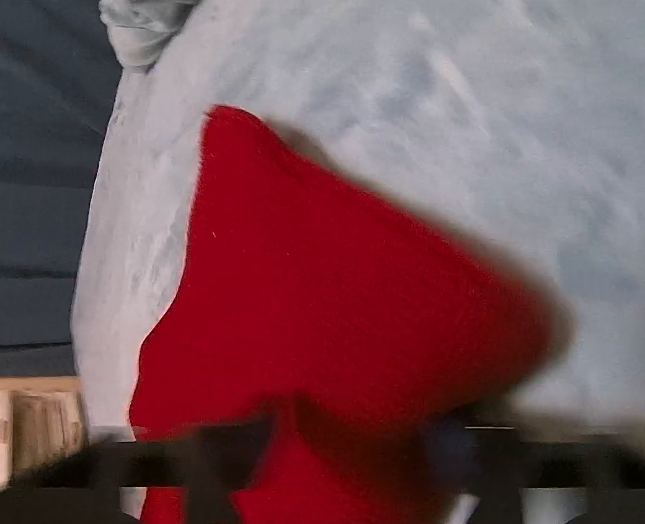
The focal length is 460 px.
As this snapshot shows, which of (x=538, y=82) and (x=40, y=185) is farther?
(x=40, y=185)

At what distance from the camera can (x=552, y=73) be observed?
0.146 metres

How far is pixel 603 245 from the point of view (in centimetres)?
12.7

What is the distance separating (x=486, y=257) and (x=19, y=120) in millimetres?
1304

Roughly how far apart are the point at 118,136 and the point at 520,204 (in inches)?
41.13

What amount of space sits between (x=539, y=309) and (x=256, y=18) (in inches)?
14.64

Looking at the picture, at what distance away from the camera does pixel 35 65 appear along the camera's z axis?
3.218ft

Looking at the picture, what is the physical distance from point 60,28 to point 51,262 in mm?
663

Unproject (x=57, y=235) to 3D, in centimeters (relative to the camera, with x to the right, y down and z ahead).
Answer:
(-76.4, -8.8, 118.6)

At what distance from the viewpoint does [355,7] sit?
256 millimetres

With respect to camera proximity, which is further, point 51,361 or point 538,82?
point 51,361

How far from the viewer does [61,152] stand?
3.697ft

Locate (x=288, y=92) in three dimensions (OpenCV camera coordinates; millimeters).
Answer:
(-25, -119, 310)

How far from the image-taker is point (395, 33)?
0.222 meters

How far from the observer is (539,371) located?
13.6 cm

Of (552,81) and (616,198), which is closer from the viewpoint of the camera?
(616,198)

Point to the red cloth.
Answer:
[334, 300]

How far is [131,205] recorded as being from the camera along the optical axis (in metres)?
0.732
